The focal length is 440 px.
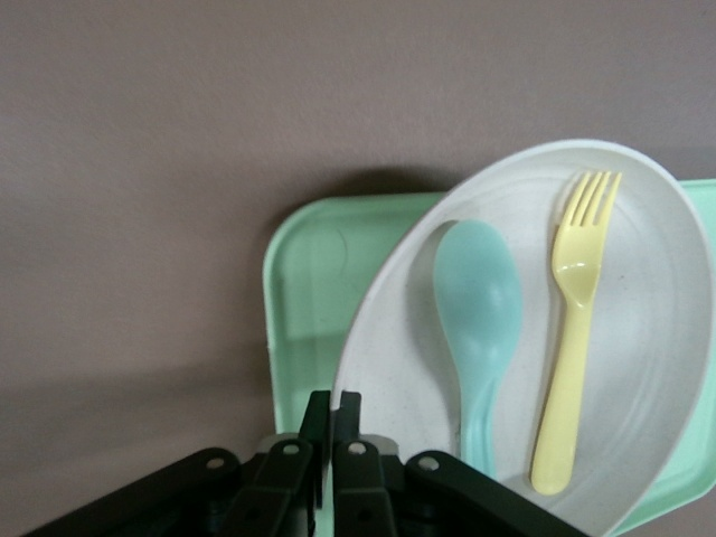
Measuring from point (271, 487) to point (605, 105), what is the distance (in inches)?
10.32

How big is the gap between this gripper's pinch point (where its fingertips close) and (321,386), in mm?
43

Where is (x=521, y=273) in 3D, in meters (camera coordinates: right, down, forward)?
(0.068, 0.000, 0.185)

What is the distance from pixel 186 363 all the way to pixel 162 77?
0.371ft

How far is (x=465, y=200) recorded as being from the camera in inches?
6.37

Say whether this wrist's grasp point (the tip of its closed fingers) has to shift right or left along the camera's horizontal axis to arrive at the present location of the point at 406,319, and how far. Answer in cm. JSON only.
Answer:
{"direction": "right", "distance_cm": 2.7}

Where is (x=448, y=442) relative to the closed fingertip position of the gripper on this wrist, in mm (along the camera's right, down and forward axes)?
(47, 9, 18)

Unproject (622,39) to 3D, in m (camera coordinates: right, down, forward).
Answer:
(0.147, -0.131, 0.241)

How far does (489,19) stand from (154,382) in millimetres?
225

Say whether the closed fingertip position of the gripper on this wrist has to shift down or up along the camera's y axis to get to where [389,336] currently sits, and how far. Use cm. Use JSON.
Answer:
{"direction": "up", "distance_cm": 3.9}

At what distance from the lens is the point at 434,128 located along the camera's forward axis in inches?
8.11

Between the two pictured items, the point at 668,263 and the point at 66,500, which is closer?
the point at 66,500

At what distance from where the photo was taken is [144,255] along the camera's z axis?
0.169m

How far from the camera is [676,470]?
0.340m

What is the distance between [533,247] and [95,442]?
0.198 m

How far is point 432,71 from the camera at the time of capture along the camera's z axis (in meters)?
0.200

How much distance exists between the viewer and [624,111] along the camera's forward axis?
0.253 m

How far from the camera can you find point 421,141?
205mm

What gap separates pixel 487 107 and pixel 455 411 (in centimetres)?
14.6

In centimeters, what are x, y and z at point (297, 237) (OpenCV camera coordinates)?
(-2.8, -1.5, 18.7)

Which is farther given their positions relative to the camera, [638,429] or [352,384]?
[638,429]

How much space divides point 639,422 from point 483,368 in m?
0.107

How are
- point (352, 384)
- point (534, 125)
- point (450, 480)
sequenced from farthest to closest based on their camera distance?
1. point (534, 125)
2. point (352, 384)
3. point (450, 480)

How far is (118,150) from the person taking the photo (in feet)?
0.521

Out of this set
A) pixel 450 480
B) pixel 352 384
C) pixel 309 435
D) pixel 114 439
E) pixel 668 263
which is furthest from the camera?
pixel 668 263

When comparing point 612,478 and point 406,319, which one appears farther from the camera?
point 612,478

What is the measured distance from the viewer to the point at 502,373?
17.4 cm
